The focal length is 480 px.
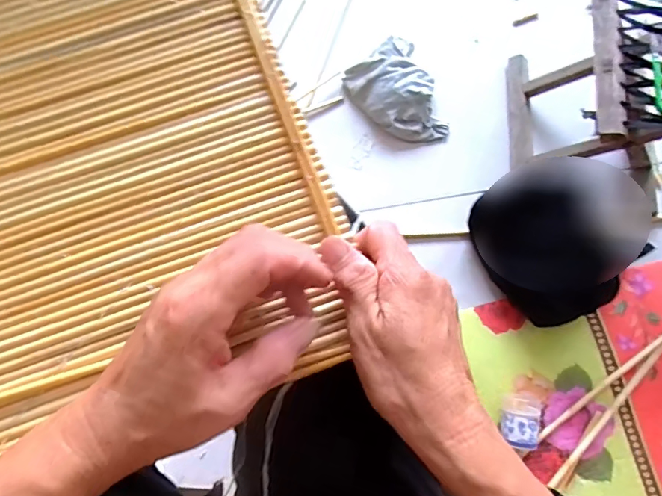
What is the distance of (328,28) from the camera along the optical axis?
862mm

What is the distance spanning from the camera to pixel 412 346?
0.826 ft

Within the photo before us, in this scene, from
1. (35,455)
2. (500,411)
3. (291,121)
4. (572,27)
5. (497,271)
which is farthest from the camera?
(572,27)

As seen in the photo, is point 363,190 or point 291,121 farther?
point 363,190

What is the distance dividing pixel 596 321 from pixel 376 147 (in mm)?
447

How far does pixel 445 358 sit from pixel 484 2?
32.97 inches

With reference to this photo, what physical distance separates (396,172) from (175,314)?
0.639m

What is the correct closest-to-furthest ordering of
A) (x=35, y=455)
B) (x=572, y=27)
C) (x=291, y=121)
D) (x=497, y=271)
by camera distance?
(x=35, y=455), (x=291, y=121), (x=497, y=271), (x=572, y=27)

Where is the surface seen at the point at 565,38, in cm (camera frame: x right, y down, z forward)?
(41.4, -37.1, 84.2)

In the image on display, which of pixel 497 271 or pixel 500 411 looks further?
pixel 497 271

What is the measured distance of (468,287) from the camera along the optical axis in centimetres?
75.2

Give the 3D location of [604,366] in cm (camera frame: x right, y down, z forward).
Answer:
(41.5, 18.0, 72.3)

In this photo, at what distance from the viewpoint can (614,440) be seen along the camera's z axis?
709 mm

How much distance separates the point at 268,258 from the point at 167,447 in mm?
103

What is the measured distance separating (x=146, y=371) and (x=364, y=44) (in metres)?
0.776

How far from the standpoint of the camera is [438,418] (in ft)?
0.811

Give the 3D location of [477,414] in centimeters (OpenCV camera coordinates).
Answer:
(7.8, 8.9, 25.6)

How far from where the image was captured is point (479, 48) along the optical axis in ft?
2.782

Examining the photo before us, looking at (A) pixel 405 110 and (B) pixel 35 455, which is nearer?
(B) pixel 35 455

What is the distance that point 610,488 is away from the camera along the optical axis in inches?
27.37

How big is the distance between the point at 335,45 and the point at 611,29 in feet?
1.466

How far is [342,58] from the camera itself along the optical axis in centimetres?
85.3

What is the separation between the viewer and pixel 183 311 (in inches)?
8.67
